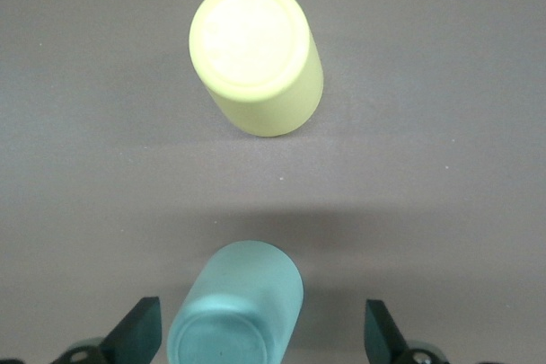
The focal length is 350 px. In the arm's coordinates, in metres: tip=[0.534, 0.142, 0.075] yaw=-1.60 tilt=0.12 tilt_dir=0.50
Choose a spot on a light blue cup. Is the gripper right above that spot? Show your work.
Light blue cup: pixel (234, 322)
Where the gripper would land: (268, 304)
Gap right in the picture ~ -0.014 m
Gap up in the picture ~ -0.003 m
Picture right, in the arm's axes = (cos(yaw), sin(yaw)) = (cos(-1.60), sin(-1.60)) = (-0.029, -1.000)
Picture up, in the arm's axes = (-sin(yaw), cos(yaw)) = (1.000, -0.029)
Move = gap right * picture right + gap up * picture up = -0.014 * (-0.029, -1.000) + (-0.003) * (1.000, -0.029) = (-0.003, 0.014) m
New position = tip + move = (0.534, 0.142) + (-0.003, 0.014) = (0.531, 0.156) m
Length of the move = sqrt((-0.003)**2 + 0.014**2) = 0.014 m
Lined up (within 0.02 m)? 0.014 < 0.02, so yes
